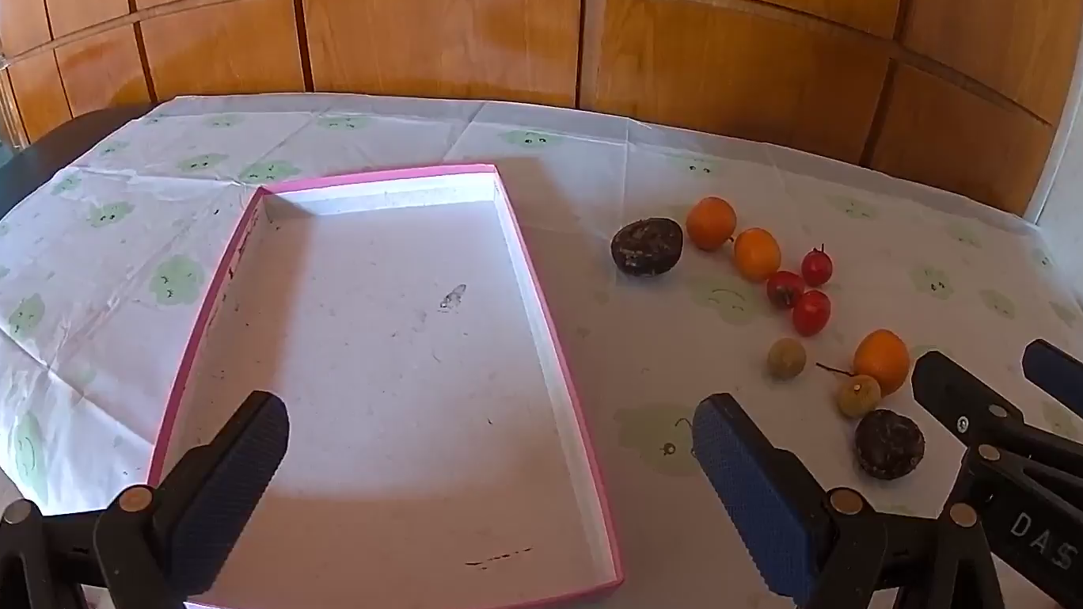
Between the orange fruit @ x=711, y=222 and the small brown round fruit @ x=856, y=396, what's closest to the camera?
small brown round fruit
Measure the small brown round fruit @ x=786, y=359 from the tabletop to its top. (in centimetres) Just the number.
1.6
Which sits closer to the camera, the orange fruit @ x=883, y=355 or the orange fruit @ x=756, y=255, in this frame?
orange fruit @ x=883, y=355
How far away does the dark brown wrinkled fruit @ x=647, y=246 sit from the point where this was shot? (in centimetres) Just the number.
30.5
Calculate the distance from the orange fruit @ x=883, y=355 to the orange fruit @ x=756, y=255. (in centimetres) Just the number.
12.0
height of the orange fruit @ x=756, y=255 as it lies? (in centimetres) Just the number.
2.2
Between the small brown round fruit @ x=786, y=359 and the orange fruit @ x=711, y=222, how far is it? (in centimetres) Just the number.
12.5
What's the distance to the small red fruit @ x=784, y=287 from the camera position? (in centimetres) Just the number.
28.4
